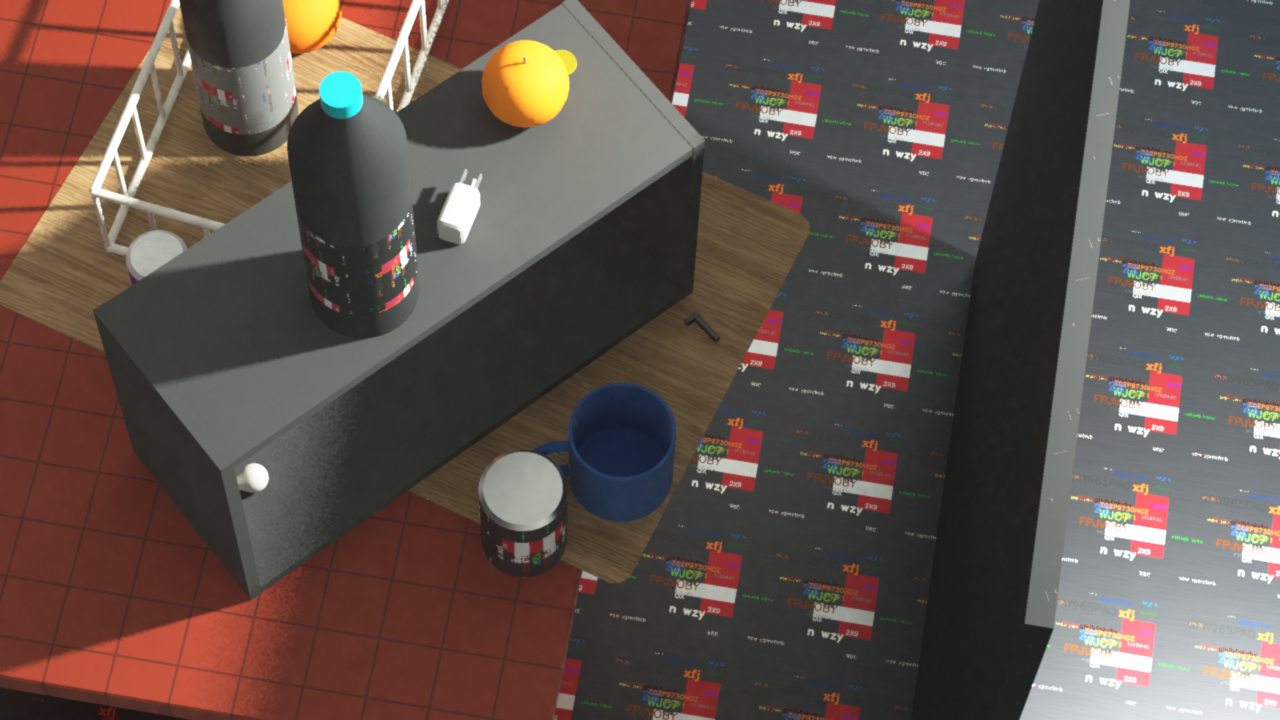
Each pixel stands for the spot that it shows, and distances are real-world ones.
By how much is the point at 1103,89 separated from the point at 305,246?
61.3 cm

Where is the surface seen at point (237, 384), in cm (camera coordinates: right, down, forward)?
(-31.6, 1.9, 255.0)

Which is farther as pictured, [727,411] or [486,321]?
[727,411]

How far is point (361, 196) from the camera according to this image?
236.4 centimetres

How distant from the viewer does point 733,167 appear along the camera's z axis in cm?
397.9

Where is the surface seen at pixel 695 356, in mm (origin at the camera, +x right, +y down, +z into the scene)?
(49, -3, 2872)

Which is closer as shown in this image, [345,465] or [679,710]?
[345,465]

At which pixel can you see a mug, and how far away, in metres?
(619, 451), 2.825 metres

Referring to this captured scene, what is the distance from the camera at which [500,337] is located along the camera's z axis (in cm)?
286.3

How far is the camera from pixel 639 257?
290.0 cm

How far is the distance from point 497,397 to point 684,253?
206 mm

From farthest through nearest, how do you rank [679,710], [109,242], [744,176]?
1. [744,176]
2. [679,710]
3. [109,242]

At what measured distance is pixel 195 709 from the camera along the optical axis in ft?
8.92

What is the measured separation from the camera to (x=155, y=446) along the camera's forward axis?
2707 millimetres

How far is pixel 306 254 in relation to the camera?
8.163 feet

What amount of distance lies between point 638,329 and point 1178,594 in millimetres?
1106

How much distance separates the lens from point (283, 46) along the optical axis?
2.84 meters

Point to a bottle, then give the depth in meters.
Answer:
[354,209], 2.379 meters

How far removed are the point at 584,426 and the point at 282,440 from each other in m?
0.26
